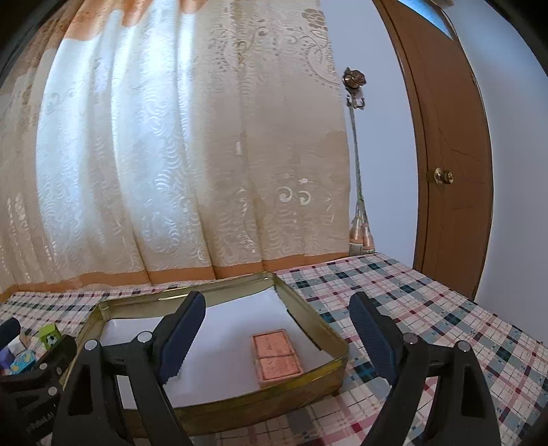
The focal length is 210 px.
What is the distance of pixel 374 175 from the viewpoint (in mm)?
503

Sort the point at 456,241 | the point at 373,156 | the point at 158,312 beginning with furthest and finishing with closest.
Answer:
the point at 456,241 > the point at 373,156 > the point at 158,312

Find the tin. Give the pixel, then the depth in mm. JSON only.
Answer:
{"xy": [308, 329], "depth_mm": 237}

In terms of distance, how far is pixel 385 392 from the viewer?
5.52 inches

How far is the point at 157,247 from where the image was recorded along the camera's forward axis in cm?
37.2

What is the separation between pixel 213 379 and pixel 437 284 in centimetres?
39.1

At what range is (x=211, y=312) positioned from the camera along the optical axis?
287mm

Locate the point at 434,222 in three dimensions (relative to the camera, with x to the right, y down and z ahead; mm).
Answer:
(571, -51, 606)

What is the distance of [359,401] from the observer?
0.139 m

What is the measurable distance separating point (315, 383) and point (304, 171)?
1.141 feet

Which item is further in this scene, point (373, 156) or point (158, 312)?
point (373, 156)

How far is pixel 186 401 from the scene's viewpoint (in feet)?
0.465

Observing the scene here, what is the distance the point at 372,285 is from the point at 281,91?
394mm

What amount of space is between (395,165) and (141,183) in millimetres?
637

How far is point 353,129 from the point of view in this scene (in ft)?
1.493

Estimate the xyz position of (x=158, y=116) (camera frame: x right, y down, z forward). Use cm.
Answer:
(-21.1, -21.5, 28.8)

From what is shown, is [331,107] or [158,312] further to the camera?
[331,107]

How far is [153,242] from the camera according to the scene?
367 mm

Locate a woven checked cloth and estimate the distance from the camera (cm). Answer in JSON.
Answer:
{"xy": [428, 309], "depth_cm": 24.7}

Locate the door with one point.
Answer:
(452,137)
